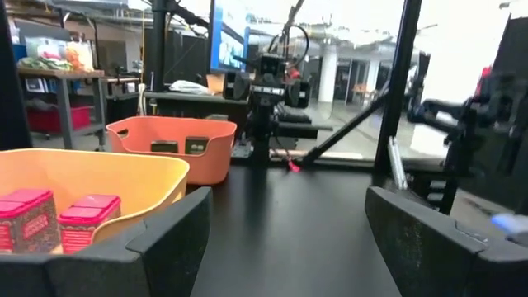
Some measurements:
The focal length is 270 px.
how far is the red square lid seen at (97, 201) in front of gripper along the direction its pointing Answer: ~198 millimetres
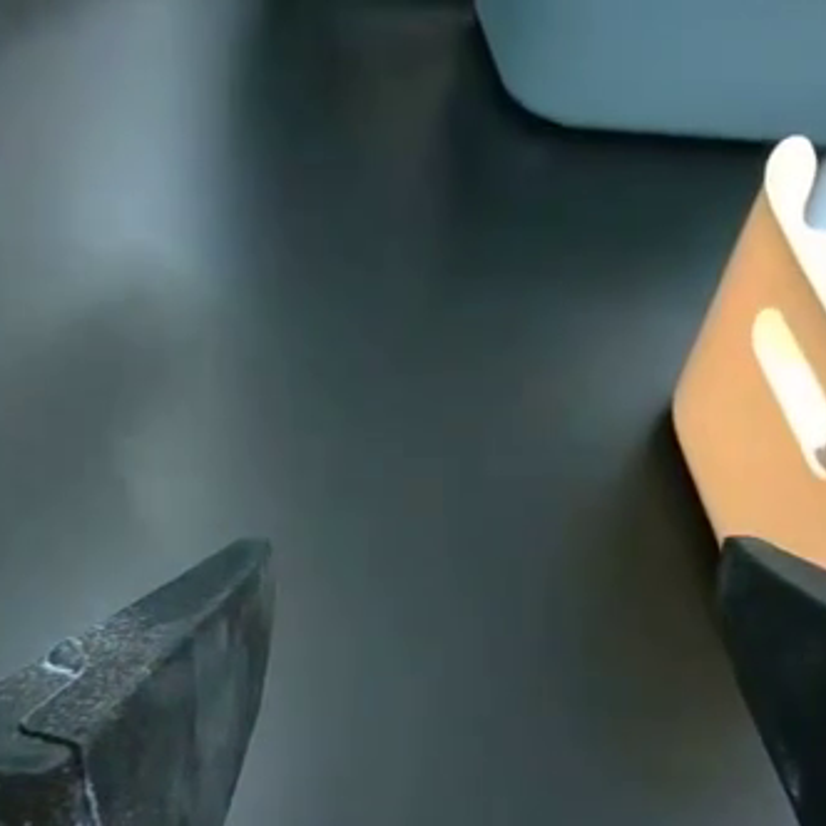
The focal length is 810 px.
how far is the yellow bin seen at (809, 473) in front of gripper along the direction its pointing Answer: ~134 millimetres
